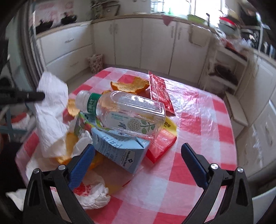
Point column 172, row 115 or the crumpled white bag at column 93, row 191: which one is nearer the camera?
the crumpled white bag at column 93, row 191
Point column 195, row 162 or the red wrapper at column 159, row 88: which one is nearer the camera?
point column 195, row 162
The blue milk carton at column 121, row 150 or point column 66, row 144: which one is nearer the camera?
the blue milk carton at column 121, row 150
Point column 74, row 168 or point column 167, row 116: which one is nearer the camera?
point column 74, row 168
